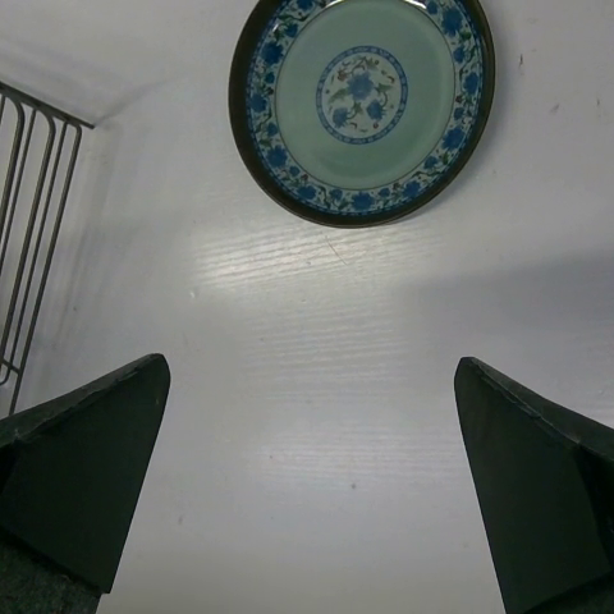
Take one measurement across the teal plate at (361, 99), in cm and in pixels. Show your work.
Physical size ≈ 14.8 cm
Opposite edges: (230, 113), (489, 113)
Size in the image = 489 - 230 = 259 px
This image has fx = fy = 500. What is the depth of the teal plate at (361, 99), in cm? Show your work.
Depth = focal length · physical size / size in the image = 500 · 14.8 / 259 = 28.6 cm
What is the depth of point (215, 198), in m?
0.33
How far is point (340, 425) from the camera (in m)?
0.32
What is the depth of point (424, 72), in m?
0.27
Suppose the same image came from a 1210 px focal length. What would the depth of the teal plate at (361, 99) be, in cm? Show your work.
Depth = focal length · physical size / size in the image = 1210 · 14.8 / 259 = 69.1 cm
